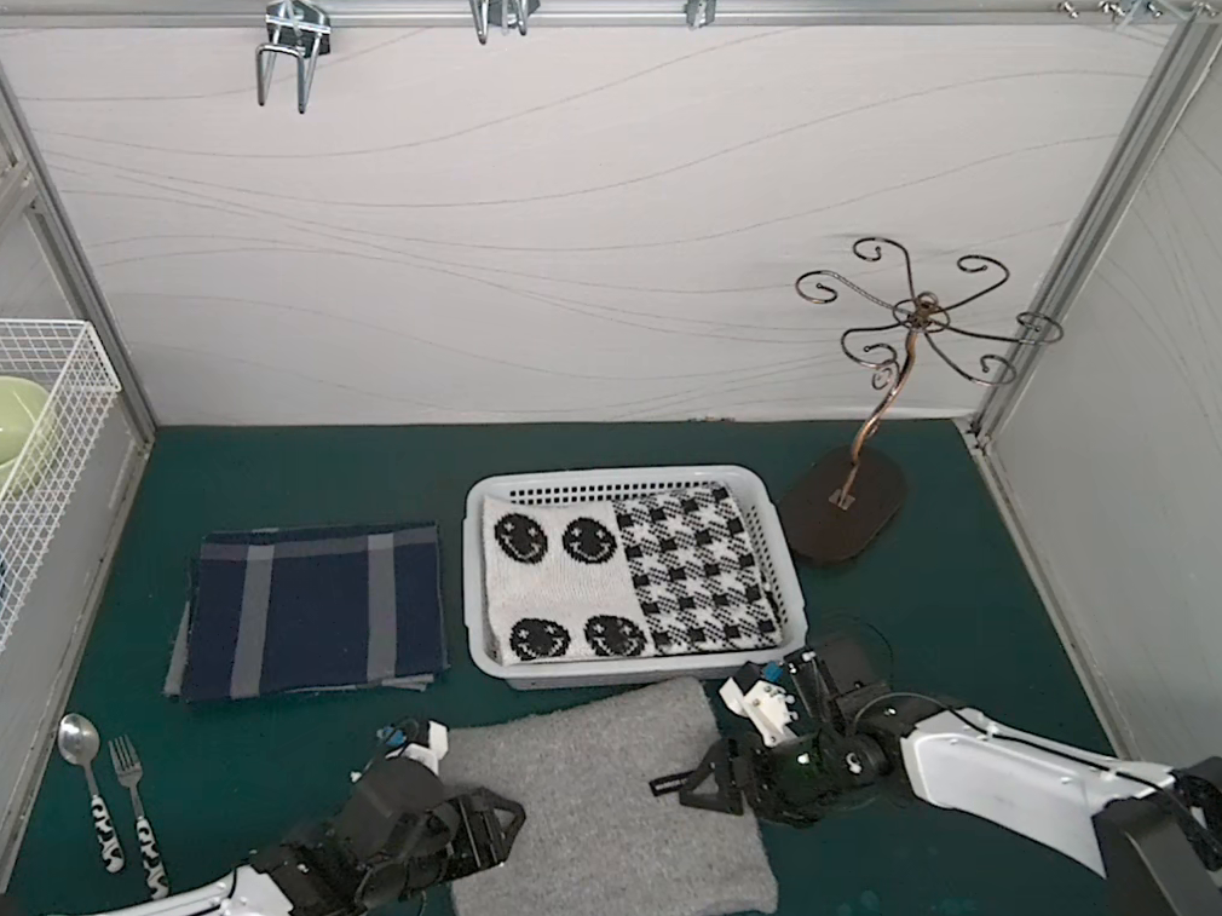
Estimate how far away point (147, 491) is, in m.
1.172
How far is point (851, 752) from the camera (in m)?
0.681
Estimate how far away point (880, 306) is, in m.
0.911
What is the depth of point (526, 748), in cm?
88.3
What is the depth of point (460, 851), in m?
0.757
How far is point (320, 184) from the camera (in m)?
0.983
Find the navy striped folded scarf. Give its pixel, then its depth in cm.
(266, 610), 101.3 cm
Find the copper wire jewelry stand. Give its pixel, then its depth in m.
(842, 505), 1.124 m
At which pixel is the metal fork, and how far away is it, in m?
(126, 764), 0.919 m
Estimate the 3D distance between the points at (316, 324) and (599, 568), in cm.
49.3
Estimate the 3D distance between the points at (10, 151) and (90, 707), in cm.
59.0
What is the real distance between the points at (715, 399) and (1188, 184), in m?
0.563
